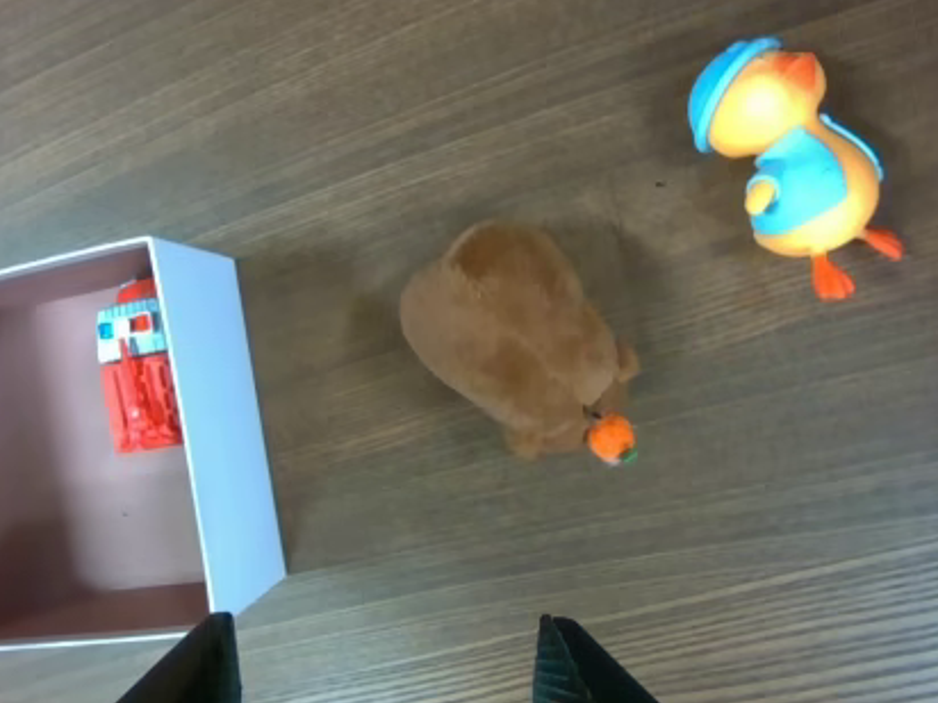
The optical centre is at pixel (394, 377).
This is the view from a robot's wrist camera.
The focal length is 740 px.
What are the components, in m, of the vector that starts at the fingertips and ends at the plush? Use camera axes x forward, y left, z up. Answer: (0.220, -0.049, 0.053)
